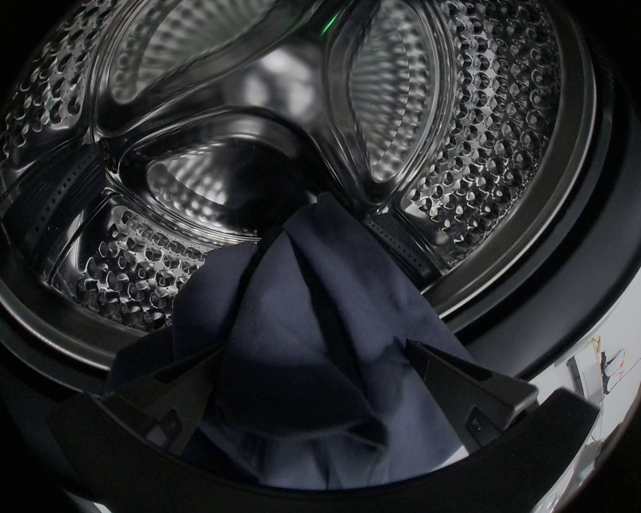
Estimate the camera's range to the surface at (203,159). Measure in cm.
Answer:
Maybe 17.6 centimetres.
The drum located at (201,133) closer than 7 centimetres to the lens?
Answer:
no
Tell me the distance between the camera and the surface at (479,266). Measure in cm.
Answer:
I'd say 10.6 centimetres.
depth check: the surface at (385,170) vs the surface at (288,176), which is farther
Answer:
The surface at (385,170) lies farther out.
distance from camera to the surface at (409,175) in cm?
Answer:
It's roughly 27.1 centimetres from the lens.
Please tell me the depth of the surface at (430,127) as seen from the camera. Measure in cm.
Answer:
It's about 21.2 centimetres away.
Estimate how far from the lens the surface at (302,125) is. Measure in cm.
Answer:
It's roughly 17.1 centimetres from the lens.
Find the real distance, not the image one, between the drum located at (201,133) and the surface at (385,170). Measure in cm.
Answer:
Straight line: 27.9 centimetres.
